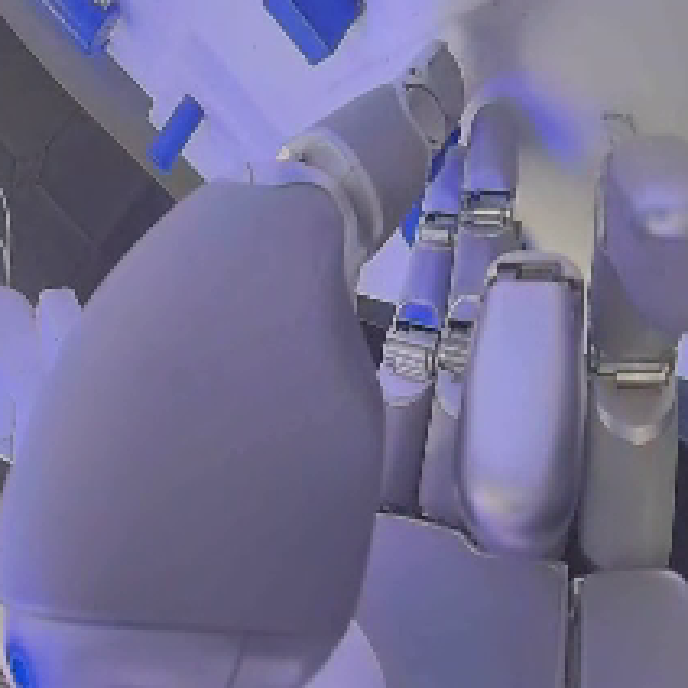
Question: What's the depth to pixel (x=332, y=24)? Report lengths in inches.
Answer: 4.1 in.

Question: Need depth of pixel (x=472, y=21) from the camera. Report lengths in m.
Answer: 0.100 m.

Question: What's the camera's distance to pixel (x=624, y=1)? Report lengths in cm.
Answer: 7.1 cm.

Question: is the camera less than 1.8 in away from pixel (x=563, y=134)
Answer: Nope.

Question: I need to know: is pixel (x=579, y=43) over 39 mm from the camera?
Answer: Yep.

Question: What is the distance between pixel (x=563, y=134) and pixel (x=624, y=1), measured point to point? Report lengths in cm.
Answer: 4.1 cm.

